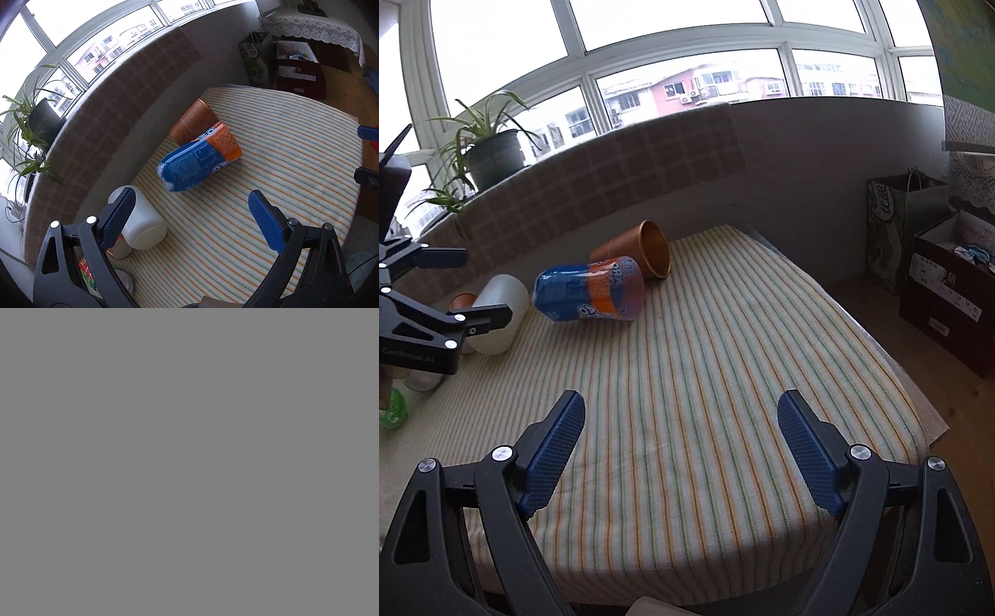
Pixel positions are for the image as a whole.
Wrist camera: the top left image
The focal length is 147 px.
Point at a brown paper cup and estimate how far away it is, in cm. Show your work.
Pixel: (194, 121)
Edge pixels: (176, 142), (209, 108)
Size in the image = √((209 - 176)² + (142 - 108)²) = 47 px
Actual size ≈ 8.3 cm
Depth = focal length × actual size / size in the image = 147 × 8.3 / 47 = 26.0 cm
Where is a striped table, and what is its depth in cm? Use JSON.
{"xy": [284, 151], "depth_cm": 19.4}
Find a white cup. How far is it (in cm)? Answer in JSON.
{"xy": [142, 225], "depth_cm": 16.7}
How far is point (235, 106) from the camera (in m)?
0.294
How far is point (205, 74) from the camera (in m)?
0.420
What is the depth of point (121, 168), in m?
0.327
